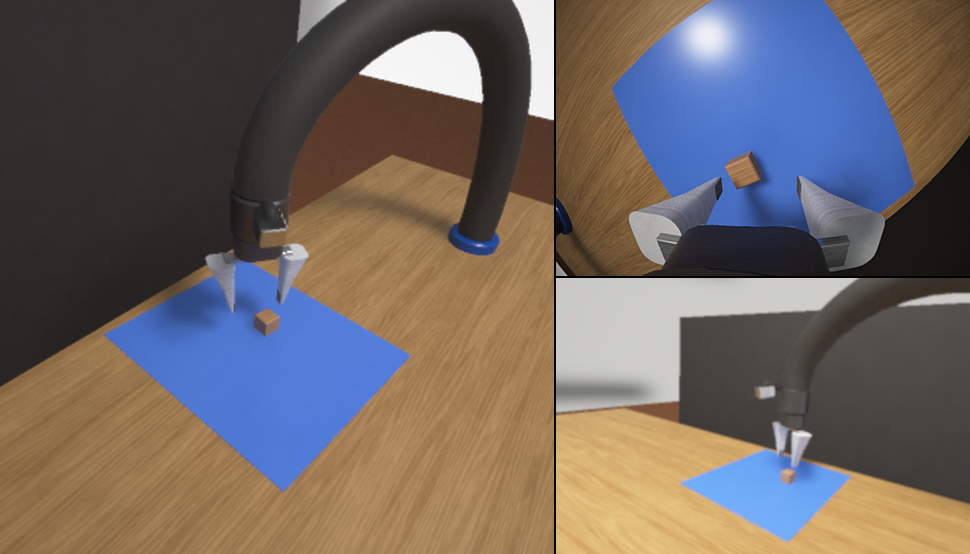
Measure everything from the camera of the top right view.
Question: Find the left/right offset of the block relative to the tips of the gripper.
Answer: Estimate: 14 millimeters to the left.

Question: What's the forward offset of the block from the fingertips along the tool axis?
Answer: It's 18 millimeters.

